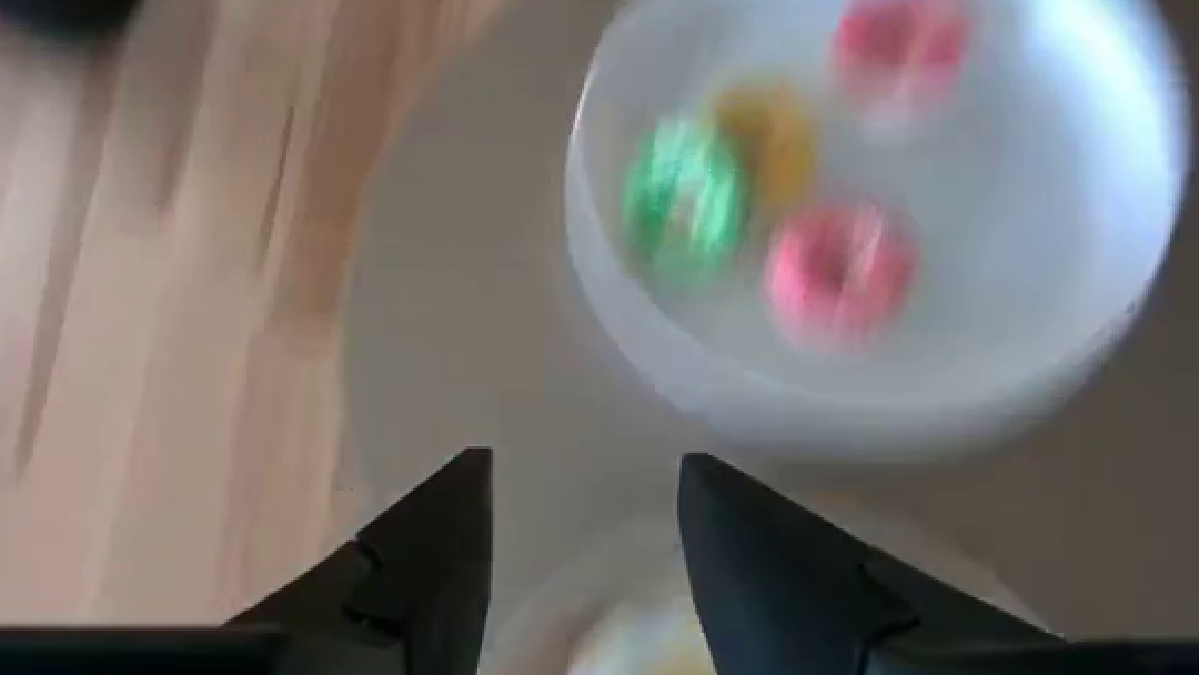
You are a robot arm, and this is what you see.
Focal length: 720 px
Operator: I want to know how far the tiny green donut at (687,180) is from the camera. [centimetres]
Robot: 27.3 centimetres.
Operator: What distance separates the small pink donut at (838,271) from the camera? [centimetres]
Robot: 25.2 centimetres.
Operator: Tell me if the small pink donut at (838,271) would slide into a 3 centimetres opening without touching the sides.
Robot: No.
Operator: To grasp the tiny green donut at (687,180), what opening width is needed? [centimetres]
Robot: 4.6 centimetres.
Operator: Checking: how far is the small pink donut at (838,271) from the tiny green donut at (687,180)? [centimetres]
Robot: 6.5 centimetres.
